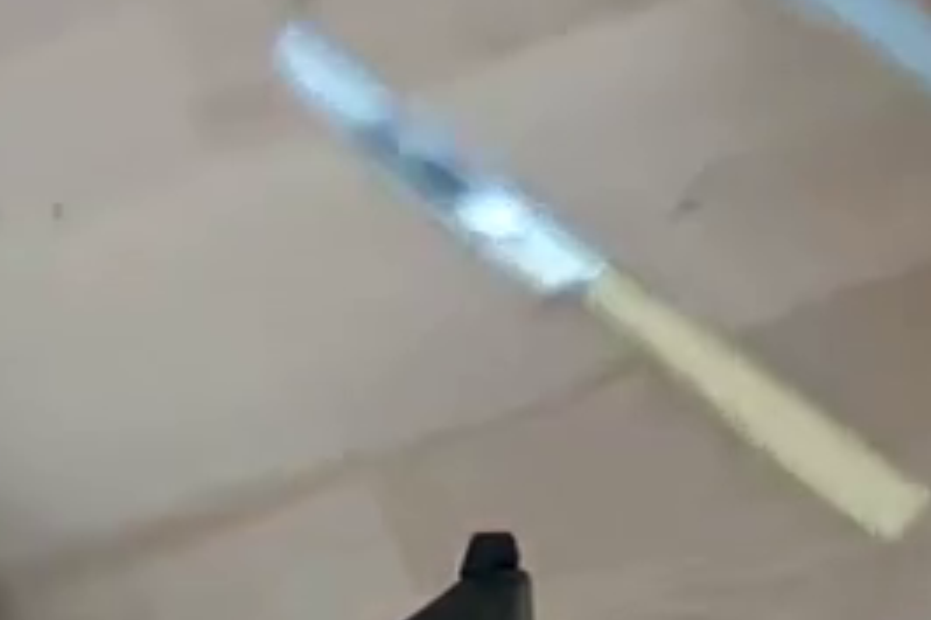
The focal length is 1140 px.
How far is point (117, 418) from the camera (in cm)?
31.1
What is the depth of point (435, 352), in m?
0.316
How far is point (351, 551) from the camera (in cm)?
31.9
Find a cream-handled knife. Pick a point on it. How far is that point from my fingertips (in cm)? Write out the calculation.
Where the fingertips would meet: pixel (737, 594), depth ~ 11.0 cm
Cream-handled knife: pixel (439, 176), depth ~ 31.2 cm
Ahead = object depth - fingertip depth = 31.2 - 11.0 = 20.2 cm
Right of the fingertips ~ -6.3 cm
Down from the fingertips ~ -7.9 cm
Total distance = sqrt(ahead**2 + right**2 + down**2) = sqrt(20.2**2 + (-6.3)**2 + (-7.9)**2) = 22.6 cm
